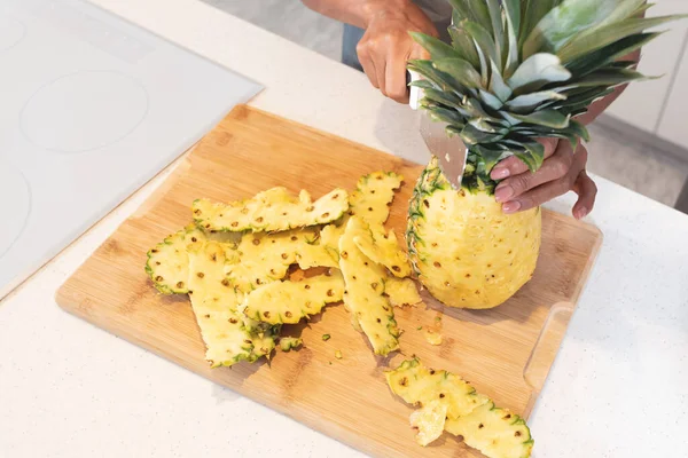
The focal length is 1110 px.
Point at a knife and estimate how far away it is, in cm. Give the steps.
Location: (439, 140)
Endpoints: (407, 72), (460, 188)
Size in the image = √((460 - 407)² + (188 - 72)²) = 128 px
Actual size ≈ 10.9 cm
Depth = focal length × actual size / size in the image = 1110 × 10.9 / 128 = 94.5 cm
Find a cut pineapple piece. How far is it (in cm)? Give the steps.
Location: (271, 211)
Endpoints: (194, 218), (348, 205)
Size in the image = √((348 - 194)² + (218 - 205)²) = 155 px
Actual size ≈ 14.8 cm
Depth = focal length × actual size / size in the image = 1110 × 14.8 / 155 = 106.0 cm
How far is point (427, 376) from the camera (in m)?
0.972
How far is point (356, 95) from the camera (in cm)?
125.1
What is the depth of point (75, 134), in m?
1.198
